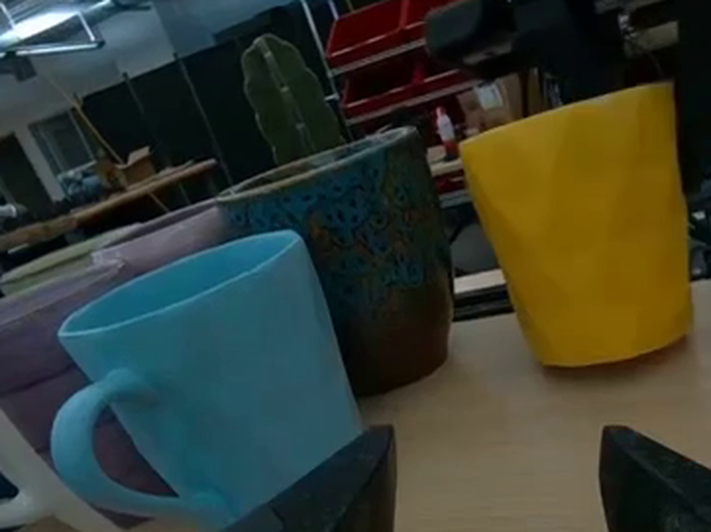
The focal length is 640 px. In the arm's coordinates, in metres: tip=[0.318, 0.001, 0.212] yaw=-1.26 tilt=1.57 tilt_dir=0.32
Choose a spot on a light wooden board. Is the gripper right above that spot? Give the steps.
Light wooden board: at (546, 483)
Spot straight below the gripper: below the picture
Gap right in the picture ≈ 0.005 m
Gap up in the picture ≈ 0.088 m
Picture right, in the arm's axes = (cos(yaw), sin(yaw)) = (cos(-1.26), sin(-1.26)) = (0.306, -0.952)
Picture up, in the arm's axes = (-sin(yaw), cos(yaw)) = (0.952, 0.306)
Move = gap right × picture right + gap up × picture up = 0.005 × (0.306, -0.952) + 0.088 × (0.952, 0.306) = (0.085, 0.022) m
New position = tip + move = (0.318, 0.001) + (0.085, 0.022) = (0.403, 0.023) m
Length of the move = √(0.085² + 0.022²) = 0.088 m
Lined up (within 0.02 m)? 0.088 ≥ 0.02, so no
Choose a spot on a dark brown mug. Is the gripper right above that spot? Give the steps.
Dark brown mug: at (380, 248)
Spot straight below the gripper: below the picture
Gap right in the picture ≈ -0.040 m
Gap up in the picture ≈ 0.176 m
Picture right, in the arm's axes = (cos(yaw), sin(yaw)) = (cos(-1.26), sin(-1.26)) = (0.306, -0.952)
Picture up, in the arm's axes = (-sin(yaw), cos(yaw)) = (0.952, 0.306)
Move = gap right × picture right + gap up × picture up = -0.040 × (0.306, -0.952) + 0.176 × (0.952, 0.306) = (0.155, 0.092) m
New position = tip + move = (0.318, 0.001) + (0.155, 0.092) = (0.473, 0.093) m
Length of the move = √(0.155² + 0.092²) = 0.180 m
Lined up (within 0.02 m)? 0.180 ≥ 0.02, so no
